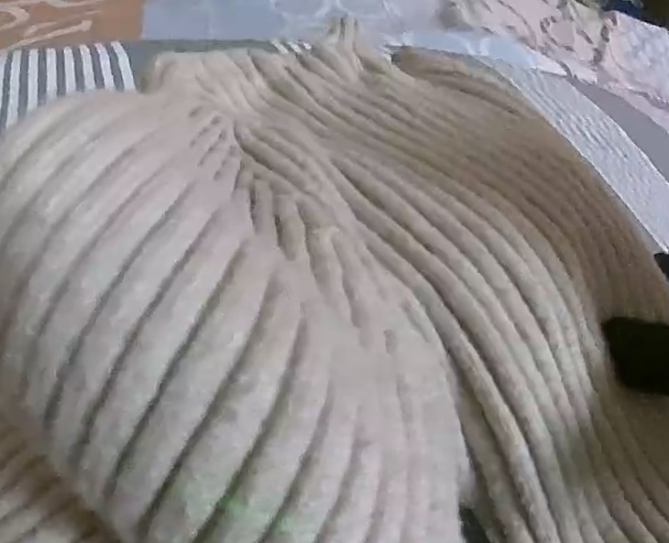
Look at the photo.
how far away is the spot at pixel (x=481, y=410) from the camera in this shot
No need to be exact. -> 12 cm
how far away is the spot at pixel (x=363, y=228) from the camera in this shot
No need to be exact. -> 14 cm
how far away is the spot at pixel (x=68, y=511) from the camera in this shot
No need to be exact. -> 7 cm
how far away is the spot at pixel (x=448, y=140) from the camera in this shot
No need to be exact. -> 17 cm
